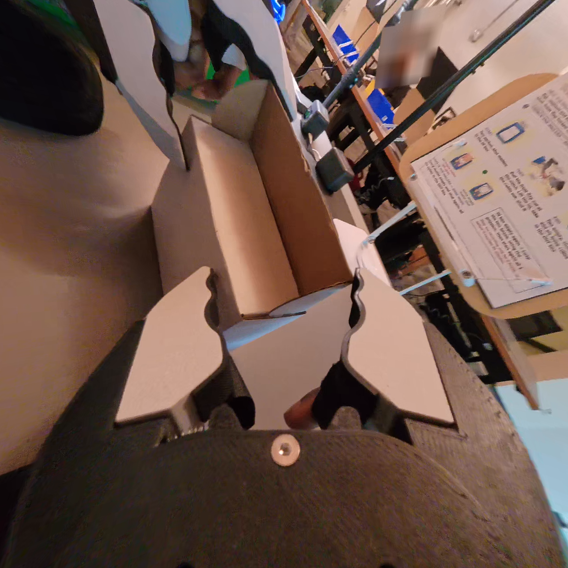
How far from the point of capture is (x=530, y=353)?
3.98 meters

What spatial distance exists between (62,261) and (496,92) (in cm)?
62.2

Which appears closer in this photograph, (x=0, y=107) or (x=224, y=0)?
(x=224, y=0)

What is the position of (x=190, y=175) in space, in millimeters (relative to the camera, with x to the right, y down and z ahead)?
(-65, -76, 169)

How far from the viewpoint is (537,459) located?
10.409 ft

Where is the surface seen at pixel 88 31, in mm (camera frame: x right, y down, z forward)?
(-106, -137, 131)

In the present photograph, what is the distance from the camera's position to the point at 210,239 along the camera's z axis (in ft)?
0.48

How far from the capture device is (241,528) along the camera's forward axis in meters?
0.04

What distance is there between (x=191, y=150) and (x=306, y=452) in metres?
0.18

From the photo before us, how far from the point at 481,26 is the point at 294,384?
6229 millimetres

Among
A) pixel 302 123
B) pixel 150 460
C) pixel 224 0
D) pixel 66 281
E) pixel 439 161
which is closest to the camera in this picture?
pixel 150 460

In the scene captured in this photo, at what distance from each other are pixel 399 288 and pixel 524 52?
3.93 m

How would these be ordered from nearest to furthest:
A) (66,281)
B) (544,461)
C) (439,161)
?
(66,281), (439,161), (544,461)

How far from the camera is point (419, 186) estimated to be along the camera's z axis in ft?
1.36

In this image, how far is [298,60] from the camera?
145.84 inches

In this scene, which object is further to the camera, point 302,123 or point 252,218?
point 302,123

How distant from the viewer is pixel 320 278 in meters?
0.15

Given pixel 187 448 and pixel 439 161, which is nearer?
pixel 187 448

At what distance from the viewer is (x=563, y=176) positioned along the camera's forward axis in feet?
1.09

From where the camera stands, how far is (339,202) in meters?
0.59

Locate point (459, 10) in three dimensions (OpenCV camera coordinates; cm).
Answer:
(291.6, -455.2, 397.2)

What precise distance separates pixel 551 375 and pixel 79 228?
5.04 m

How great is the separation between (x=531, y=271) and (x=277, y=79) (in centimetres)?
40.9
